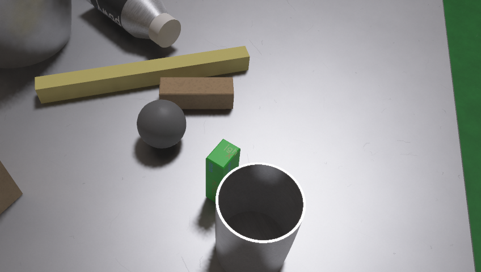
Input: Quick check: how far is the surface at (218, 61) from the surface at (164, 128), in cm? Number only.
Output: 10
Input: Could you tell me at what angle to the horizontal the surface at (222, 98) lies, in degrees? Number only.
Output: 90
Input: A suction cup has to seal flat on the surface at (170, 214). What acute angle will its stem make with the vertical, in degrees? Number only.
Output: 0
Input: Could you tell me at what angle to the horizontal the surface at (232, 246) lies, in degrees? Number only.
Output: 90
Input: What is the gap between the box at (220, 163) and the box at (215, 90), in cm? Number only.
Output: 7
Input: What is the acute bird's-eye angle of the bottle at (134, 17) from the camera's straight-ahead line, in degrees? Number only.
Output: 52
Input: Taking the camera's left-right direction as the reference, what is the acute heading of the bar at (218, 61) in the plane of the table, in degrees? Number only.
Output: 16
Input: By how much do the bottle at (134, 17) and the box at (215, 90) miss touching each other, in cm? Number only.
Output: 5
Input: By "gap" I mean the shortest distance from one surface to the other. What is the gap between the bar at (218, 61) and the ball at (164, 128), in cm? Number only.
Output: 4
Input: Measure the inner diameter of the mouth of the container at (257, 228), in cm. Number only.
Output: 5
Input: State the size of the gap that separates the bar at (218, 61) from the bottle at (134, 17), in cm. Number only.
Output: 2
